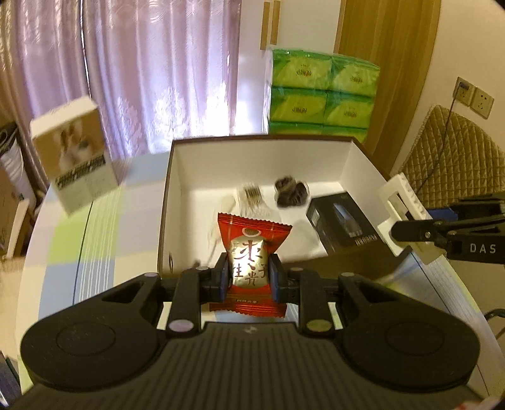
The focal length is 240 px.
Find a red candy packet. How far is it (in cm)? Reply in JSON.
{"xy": [249, 241], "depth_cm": 14.3}
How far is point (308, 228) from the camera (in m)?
0.40
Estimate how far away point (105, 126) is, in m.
1.11
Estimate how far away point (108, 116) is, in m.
1.09
